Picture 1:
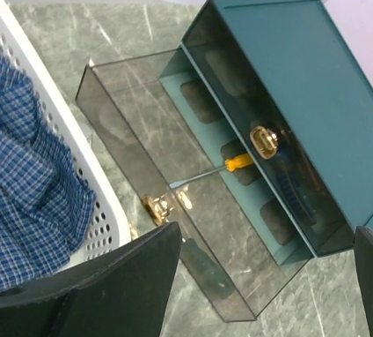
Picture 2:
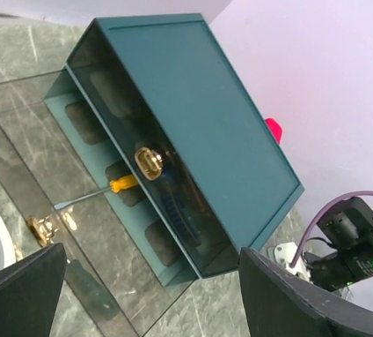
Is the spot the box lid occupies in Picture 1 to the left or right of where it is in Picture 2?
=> right
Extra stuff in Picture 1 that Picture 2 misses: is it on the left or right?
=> left
